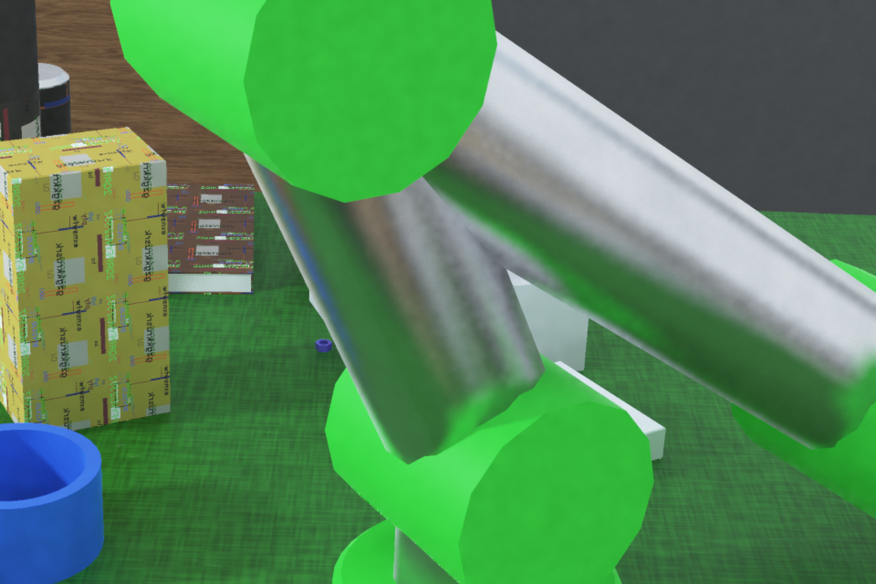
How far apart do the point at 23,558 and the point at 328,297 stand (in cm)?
25.9

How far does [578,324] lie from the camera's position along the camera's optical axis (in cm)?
114.3

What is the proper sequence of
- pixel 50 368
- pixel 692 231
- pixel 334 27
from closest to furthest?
pixel 334 27 → pixel 692 231 → pixel 50 368

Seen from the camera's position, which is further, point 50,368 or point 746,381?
point 50,368

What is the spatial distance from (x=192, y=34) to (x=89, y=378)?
431 mm

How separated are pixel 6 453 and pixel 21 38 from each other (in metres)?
0.30

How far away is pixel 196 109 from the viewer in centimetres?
68.5

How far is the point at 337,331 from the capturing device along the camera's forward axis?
2.495 feet

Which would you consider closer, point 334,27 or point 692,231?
point 334,27

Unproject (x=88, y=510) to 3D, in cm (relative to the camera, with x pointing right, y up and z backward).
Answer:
(-18.0, -11.3, -91.0)

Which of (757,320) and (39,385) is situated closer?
(757,320)

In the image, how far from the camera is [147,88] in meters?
2.46

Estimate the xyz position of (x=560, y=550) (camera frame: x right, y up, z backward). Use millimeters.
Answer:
(56, -118, -804)

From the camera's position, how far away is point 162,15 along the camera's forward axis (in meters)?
0.68

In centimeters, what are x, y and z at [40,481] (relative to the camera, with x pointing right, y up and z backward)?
(-21.7, -10.4, -96.5)

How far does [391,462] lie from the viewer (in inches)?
31.88

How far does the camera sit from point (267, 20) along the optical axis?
620 millimetres

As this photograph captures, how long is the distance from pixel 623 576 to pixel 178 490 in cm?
25.5

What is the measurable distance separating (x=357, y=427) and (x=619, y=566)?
0.635 feet

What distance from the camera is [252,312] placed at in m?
1.22

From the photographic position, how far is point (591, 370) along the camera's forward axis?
1160mm

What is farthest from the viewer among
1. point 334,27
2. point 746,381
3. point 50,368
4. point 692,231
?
point 50,368

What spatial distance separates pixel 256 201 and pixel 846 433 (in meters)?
0.67
